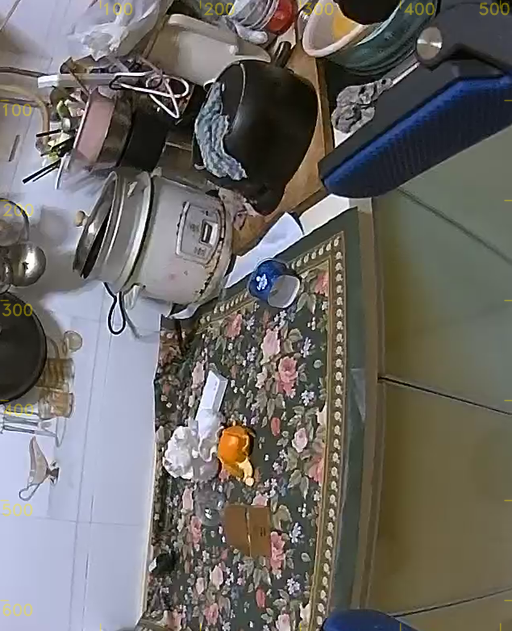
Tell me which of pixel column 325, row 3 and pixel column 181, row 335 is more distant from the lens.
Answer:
pixel column 181, row 335
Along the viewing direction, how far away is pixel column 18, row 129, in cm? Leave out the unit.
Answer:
105
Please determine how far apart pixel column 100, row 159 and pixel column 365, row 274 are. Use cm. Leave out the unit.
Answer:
66
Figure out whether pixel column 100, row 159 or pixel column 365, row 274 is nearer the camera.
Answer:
pixel column 365, row 274
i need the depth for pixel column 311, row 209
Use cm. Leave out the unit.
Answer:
78
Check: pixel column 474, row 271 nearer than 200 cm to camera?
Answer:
Yes
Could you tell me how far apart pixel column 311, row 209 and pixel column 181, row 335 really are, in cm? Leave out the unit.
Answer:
42
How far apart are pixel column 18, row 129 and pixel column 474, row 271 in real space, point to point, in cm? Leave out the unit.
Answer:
105
